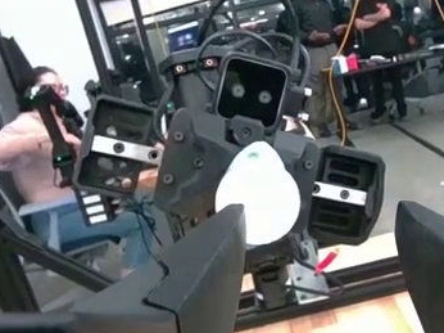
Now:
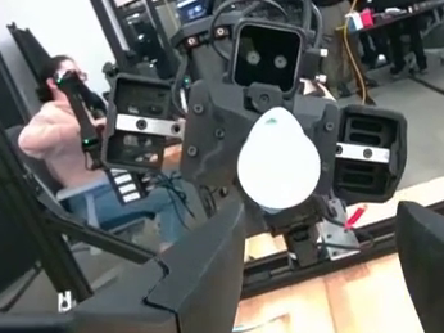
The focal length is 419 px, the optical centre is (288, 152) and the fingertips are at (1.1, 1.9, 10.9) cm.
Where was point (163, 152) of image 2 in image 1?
[138, 176]
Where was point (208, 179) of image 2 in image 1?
[181, 207]
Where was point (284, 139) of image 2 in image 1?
[264, 173]
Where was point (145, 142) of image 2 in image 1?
[120, 164]
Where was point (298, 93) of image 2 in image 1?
[279, 129]
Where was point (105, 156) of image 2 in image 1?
[77, 178]
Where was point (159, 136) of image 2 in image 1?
[136, 162]
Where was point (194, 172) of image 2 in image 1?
[168, 201]
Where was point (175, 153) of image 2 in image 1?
[149, 177]
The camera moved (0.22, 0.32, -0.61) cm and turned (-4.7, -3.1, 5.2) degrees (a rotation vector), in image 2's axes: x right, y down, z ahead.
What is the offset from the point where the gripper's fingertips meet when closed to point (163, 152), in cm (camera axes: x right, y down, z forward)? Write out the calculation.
In image 1: (138, 176)
Lens distortion: small
Without the rotation = (138, 176) rotated by (4.7, 3.1, -5.2) degrees = (165, 154)
Disparity in x = 165 - 163 = 2 px, too small to triangulate
Depth by eye: about 26.3 cm
Right of the camera = (x - centre x) * depth / focal length = (163 - 288) * 26.3 / 419 = -7.8 cm
Down from the camera = (y - centre y) * depth / focal length = (152 - 152) * 26.3 / 419 = 0.0 cm
Offset = (right, down, depth) - fingertips = (-7.8, 0.0, 26.3) - (1.1, 1.9, 10.9) = (-8.9, -1.9, 15.4) cm
Between the fingers? no
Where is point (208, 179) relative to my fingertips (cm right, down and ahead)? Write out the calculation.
In image 1: (181, 207)
Lens distortion: small
Without the rotation = (181, 207) rotated by (4.7, 3.1, -5.2) degrees = (209, 180)
Disparity in x = 209 - 208 = 1 px, too small to triangulate
Depth by eye: about 24.3 cm
Right of the camera = (x - centre x) * depth / focal length = (208 - 288) * 24.3 / 419 = -4.6 cm
Down from the camera = (y - centre y) * depth / focal length = (179 - 152) * 24.3 / 419 = 1.6 cm
Offset = (right, down, depth) - fingertips = (-4.6, 1.6, 24.3) - (1.1, 1.9, 10.9) = (-5.7, -0.3, 13.4) cm
Between the fingers? no
